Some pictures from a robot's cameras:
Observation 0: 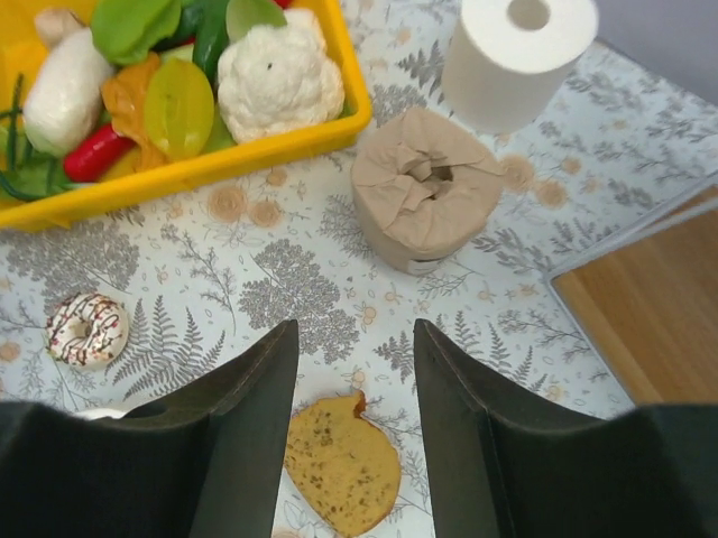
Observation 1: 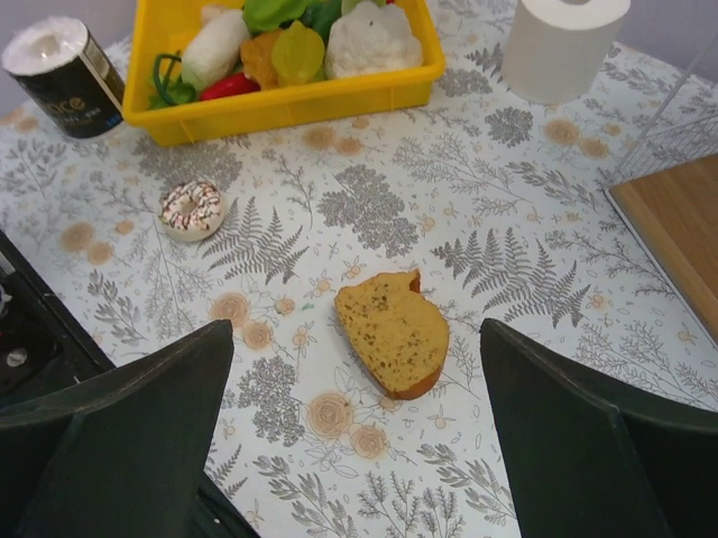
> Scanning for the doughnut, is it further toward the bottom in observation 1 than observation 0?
no
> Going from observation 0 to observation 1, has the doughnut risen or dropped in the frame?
risen
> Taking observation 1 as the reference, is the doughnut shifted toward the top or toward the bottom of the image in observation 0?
toward the bottom
